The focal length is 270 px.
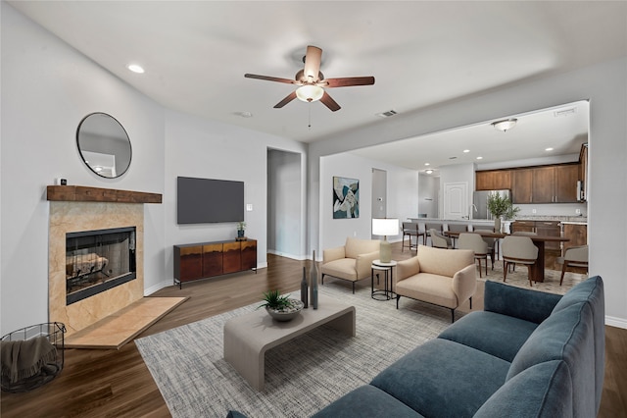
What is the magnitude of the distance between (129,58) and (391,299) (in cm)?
434

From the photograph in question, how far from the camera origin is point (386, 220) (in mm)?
3723

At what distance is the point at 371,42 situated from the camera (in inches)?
103

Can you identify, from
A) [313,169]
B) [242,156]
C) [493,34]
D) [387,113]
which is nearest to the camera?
[493,34]

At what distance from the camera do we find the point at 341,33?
8.13 feet

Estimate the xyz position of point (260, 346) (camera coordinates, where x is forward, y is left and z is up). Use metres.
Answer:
(1.88, 0.38, -0.97)

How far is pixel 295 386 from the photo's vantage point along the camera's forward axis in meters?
1.97

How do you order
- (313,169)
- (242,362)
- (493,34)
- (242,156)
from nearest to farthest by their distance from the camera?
(242,362), (493,34), (242,156), (313,169)

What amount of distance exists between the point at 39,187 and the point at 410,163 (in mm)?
8849

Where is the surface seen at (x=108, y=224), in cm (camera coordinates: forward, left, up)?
(322, 247, -18)

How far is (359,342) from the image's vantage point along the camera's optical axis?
256 cm

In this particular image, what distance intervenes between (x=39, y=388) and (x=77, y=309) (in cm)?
96

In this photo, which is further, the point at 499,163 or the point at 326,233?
the point at 499,163

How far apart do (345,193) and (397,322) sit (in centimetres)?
454

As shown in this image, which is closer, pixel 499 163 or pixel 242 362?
pixel 242 362

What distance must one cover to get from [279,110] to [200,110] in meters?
1.32

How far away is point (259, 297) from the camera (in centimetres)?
380

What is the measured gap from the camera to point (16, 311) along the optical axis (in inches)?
88.6

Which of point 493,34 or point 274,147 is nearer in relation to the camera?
point 493,34

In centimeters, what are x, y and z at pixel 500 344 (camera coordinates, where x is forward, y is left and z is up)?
(167, -116, -84)

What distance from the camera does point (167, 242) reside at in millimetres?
4410

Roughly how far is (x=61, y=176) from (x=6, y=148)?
51 cm

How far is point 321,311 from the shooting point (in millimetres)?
2459
